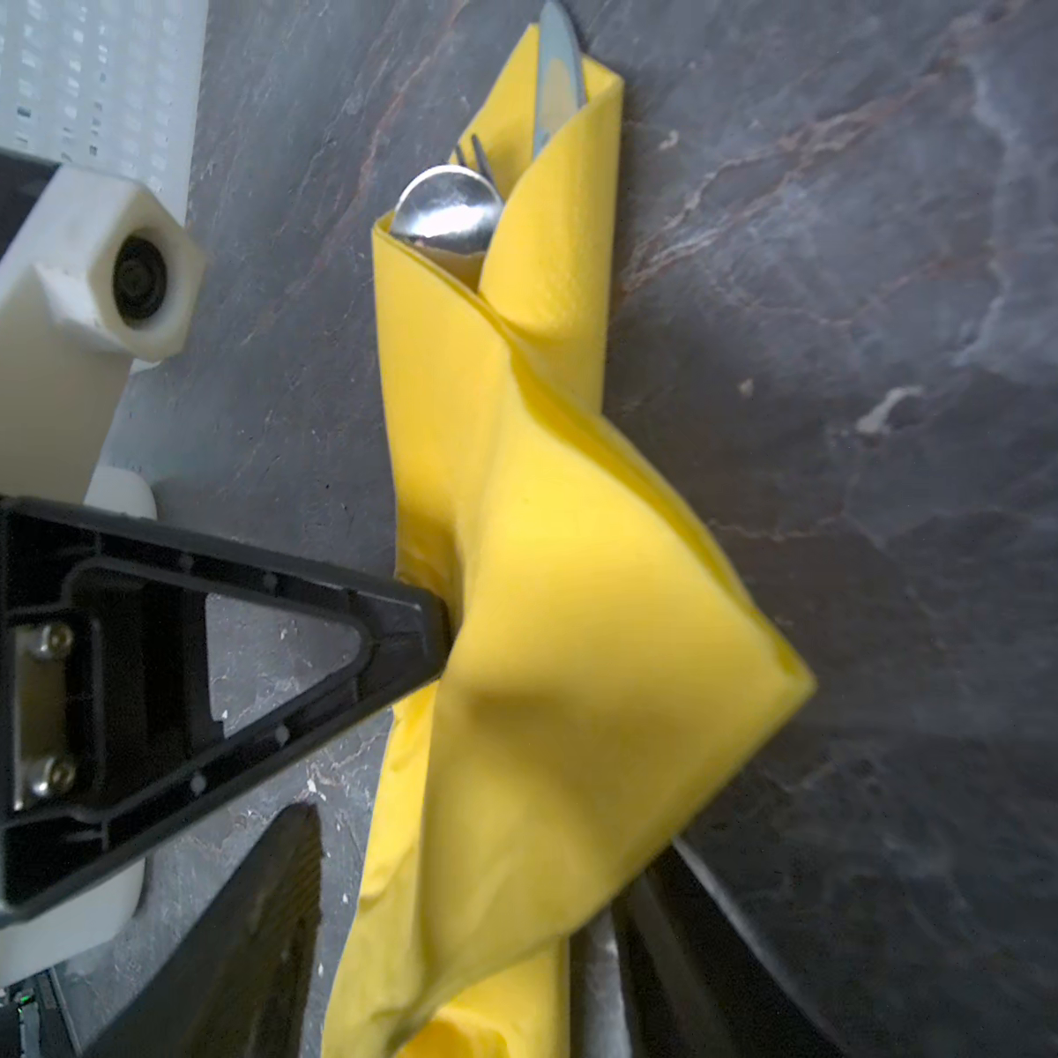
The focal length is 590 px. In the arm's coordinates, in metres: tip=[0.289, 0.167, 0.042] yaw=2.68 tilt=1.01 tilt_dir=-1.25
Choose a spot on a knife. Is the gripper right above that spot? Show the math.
Knife: at (558, 41)
Spot straight below the gripper: (457, 845)
Error right in the picture ≈ 0.009 m
Error up in the picture ≈ 0.148 m
Picture right, in the arm's axes = (cos(yaw), sin(yaw)) = (cos(2.68), sin(2.68)) = (-0.895, 0.445)
Picture up, in the arm's axes = (-sin(yaw), cos(yaw)) = (-0.445, -0.895)
Move = error right × picture right + error up × picture up = 0.009 × (-0.895, 0.445) + 0.148 × (-0.445, -0.895) = (-0.074, -0.128) m
Goal = tip + move = (0.289, 0.167) + (-0.074, -0.128) = (0.215, 0.039) m
Distance to move = √((-0.074)² + (-0.128)²) = 0.148 m
Lined up (within 0.02 m)? 0.148 ≥ 0.02, so no
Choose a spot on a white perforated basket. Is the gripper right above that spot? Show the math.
White perforated basket: at (52, 78)
Spot straight below the gripper: (457, 845)
Error right in the picture ≈ -0.207 m
Error up in the picture ≈ 0.248 m
Picture right, in the arm's axes = (cos(yaw), sin(yaw)) = (cos(2.68), sin(2.68)) = (-0.895, 0.445)
Picture up, in the arm's axes = (-sin(yaw), cos(yaw)) = (-0.445, -0.895)
Move = error right × picture right + error up × picture up = -0.207 × (-0.895, 0.445) + 0.248 × (-0.445, -0.895) = (0.075, -0.314) m
Goal = tip + move = (0.289, 0.167) + (0.075, -0.314) = (0.364, -0.147) m
Distance to move = √(0.075² + (-0.314)²) = 0.323 m
Lined up (within 0.02 m)? 0.323 ≥ 0.02, so no
